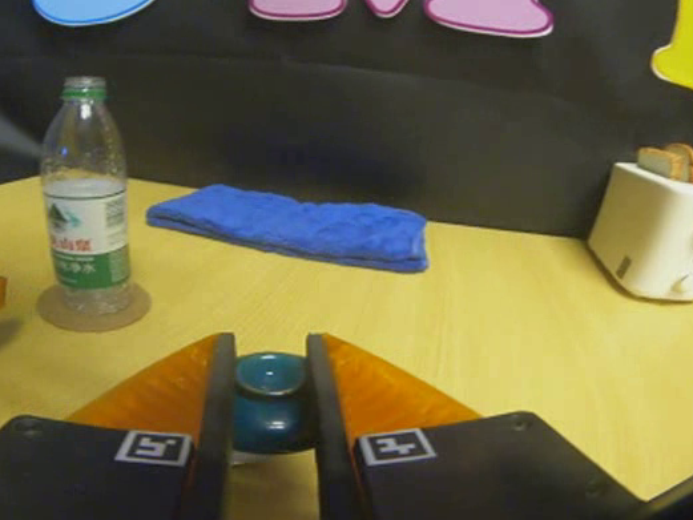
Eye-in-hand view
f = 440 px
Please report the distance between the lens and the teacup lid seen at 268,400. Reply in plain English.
The camera depth at the teacup lid seen at 268,400 is 124 mm.
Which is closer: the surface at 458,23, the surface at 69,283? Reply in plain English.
From the camera's viewpoint, the closer of the surface at 458,23 and the surface at 69,283 is the surface at 69,283.
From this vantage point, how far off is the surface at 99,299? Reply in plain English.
From where the picture was taken, the surface at 99,299 is about 294 mm away.
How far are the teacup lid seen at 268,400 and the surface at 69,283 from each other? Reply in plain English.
The distance of the teacup lid seen at 268,400 from the surface at 69,283 is about 243 mm.
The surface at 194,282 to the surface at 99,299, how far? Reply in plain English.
The Euclidean distance from the surface at 194,282 to the surface at 99,299 measures 114 mm.
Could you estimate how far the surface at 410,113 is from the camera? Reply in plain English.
The photo places the surface at 410,113 at a depth of 532 mm.
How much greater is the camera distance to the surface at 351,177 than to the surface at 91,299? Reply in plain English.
The depth gap between the surface at 91,299 and the farther surface at 351,177 is 317 mm.
